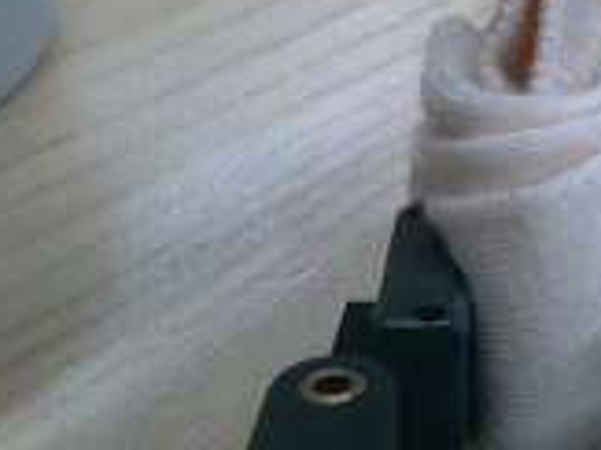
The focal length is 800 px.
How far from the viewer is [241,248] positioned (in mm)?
143

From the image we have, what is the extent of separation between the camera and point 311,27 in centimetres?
16.6

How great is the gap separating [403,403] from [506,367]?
0.55 inches

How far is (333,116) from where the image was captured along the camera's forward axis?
0.157m

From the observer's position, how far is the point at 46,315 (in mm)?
134

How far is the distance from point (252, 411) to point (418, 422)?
2.29 inches

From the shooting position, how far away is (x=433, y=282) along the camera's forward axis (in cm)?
8.3

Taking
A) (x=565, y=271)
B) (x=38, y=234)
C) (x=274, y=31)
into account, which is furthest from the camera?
(x=274, y=31)

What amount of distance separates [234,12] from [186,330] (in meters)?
0.066

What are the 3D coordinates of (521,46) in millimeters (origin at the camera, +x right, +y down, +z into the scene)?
(24, -20, 86)

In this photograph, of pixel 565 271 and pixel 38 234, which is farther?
pixel 38 234

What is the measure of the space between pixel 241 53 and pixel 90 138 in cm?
3.3

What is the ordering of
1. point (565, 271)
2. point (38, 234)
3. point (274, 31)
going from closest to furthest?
point (565, 271)
point (38, 234)
point (274, 31)

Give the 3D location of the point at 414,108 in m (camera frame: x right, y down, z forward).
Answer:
(0.023, -0.023, 0.161)

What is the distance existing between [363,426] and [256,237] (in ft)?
0.264

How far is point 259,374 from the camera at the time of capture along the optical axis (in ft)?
0.439

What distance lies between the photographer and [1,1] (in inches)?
4.96

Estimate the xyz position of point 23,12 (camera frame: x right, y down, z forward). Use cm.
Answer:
(-4.1, -3.3, 13.3)

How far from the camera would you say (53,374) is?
5.13 inches

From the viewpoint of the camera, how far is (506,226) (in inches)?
3.14

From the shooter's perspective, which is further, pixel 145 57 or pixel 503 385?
pixel 145 57

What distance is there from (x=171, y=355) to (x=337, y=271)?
1.22 inches

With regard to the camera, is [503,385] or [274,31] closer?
[503,385]
